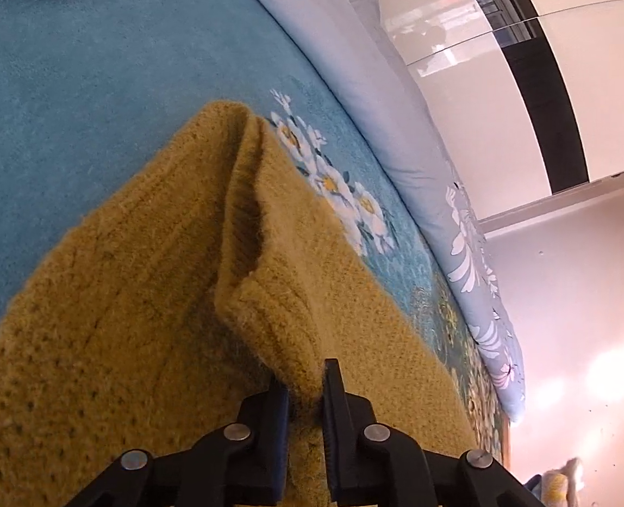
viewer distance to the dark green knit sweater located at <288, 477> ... not visible
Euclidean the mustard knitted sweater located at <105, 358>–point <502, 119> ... 1953 millimetres
